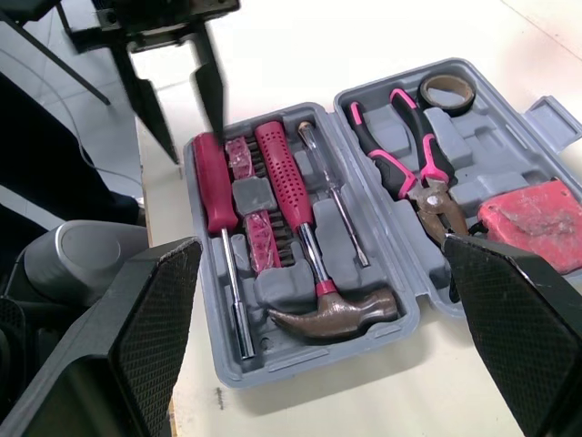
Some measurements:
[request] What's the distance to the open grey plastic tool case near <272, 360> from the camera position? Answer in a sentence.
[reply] Measured from the camera, the open grey plastic tool case near <272, 360> is 207 mm away.
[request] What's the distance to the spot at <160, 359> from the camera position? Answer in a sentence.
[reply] Measured from the camera, the spot at <160, 359> is 70 mm away.
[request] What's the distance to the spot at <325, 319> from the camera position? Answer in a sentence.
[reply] Measured from the camera, the spot at <325, 319> is 209 mm away.
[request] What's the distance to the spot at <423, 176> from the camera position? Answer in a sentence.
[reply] Measured from the camera, the spot at <423, 176> is 249 mm away.
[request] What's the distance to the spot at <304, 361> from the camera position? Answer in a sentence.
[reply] Measured from the camera, the spot at <304, 361> is 199 mm away.
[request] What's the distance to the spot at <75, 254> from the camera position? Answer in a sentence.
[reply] Measured from the camera, the spot at <75, 254> is 343 mm away.
